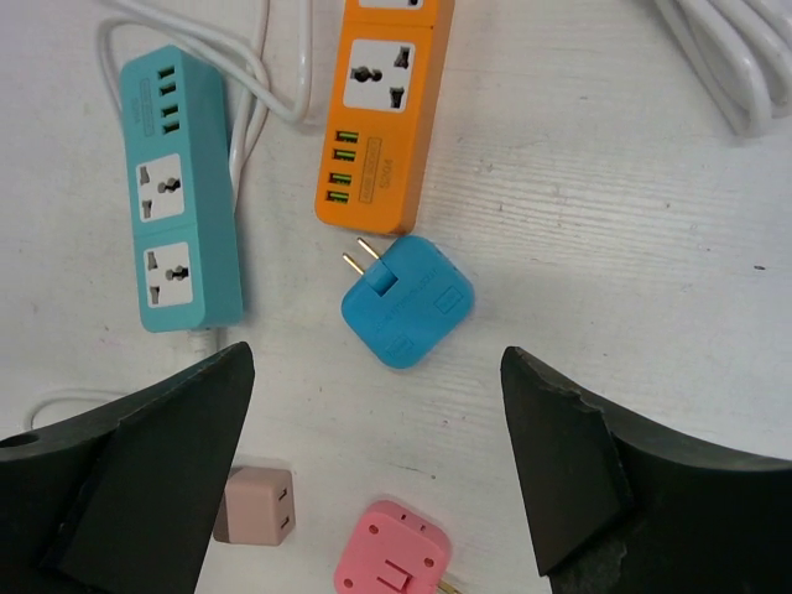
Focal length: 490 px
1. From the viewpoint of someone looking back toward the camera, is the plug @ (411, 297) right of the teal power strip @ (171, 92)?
No
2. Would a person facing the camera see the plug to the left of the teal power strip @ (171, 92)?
Yes
